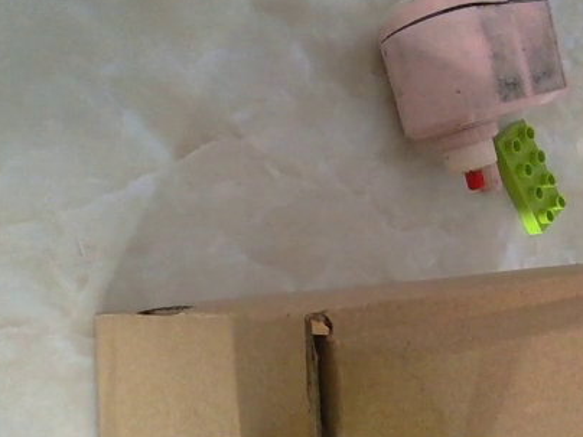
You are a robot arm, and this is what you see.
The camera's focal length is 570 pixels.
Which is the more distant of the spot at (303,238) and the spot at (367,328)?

the spot at (303,238)

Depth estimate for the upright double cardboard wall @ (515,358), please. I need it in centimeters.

9.9 centimeters

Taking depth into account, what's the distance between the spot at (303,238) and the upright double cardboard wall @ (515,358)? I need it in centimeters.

16.5 centimeters

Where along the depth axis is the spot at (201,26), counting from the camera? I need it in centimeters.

24.8 centimeters

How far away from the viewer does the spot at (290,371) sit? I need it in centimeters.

8.3 centimeters

